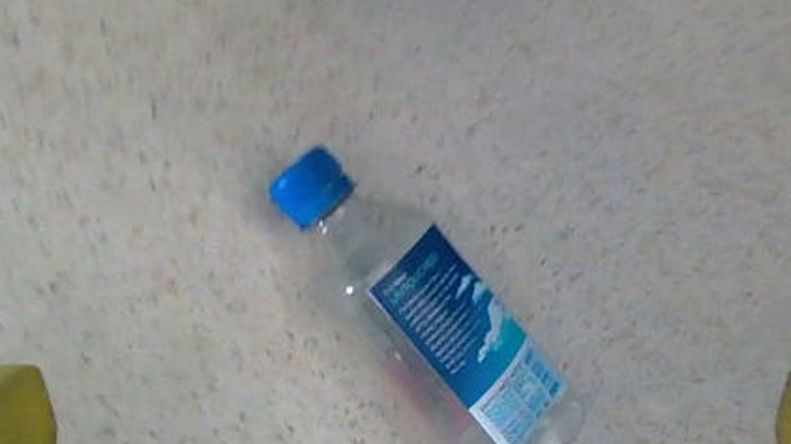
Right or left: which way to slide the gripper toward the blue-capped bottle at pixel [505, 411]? right
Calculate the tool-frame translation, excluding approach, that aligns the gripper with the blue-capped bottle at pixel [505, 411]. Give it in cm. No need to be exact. 4 cm to the right, 15 cm down
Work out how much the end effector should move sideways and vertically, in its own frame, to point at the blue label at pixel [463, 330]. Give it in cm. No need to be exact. 2 cm to the right, 13 cm down
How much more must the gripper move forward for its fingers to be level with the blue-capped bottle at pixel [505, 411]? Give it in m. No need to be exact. 0.14 m
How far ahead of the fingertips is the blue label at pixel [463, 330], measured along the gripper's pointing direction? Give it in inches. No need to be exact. 6 in
